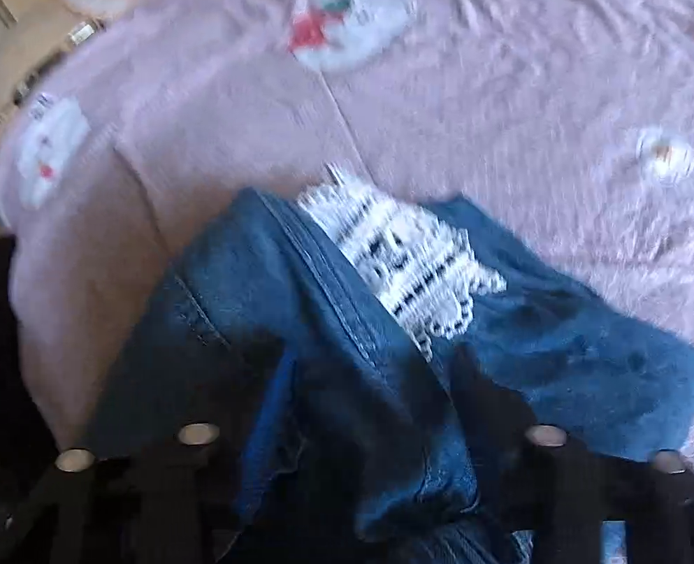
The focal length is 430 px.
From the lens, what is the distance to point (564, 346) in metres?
0.12

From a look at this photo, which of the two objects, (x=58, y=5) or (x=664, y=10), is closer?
(x=664, y=10)

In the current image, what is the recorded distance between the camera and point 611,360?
111 millimetres

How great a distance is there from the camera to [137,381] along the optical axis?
0.436ft

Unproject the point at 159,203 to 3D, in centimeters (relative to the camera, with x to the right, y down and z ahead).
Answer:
(-10.6, -4.2, 22.2)

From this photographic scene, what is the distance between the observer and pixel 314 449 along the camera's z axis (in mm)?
111

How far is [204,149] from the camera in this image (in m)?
0.24

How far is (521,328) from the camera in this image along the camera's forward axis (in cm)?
12.7

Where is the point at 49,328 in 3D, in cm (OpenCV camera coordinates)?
(-19.3, 3.4, 22.8)

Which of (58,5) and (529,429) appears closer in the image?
(529,429)

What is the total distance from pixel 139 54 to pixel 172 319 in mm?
325

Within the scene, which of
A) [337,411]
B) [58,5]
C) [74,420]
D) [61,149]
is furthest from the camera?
[58,5]

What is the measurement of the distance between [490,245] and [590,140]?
0.10 meters

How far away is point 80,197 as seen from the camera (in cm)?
25.8

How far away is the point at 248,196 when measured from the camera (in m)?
0.14

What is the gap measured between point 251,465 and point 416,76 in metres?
0.22

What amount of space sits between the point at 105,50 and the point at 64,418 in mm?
369

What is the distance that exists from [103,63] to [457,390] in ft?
1.46

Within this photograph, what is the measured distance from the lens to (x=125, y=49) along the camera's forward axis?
0.34 m

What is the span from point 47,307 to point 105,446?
16.0 centimetres

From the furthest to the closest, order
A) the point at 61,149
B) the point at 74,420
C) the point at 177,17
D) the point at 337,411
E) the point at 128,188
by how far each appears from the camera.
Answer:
the point at 177,17, the point at 61,149, the point at 128,188, the point at 74,420, the point at 337,411

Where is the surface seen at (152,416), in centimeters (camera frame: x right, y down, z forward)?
(-6.4, 4.5, 12.6)
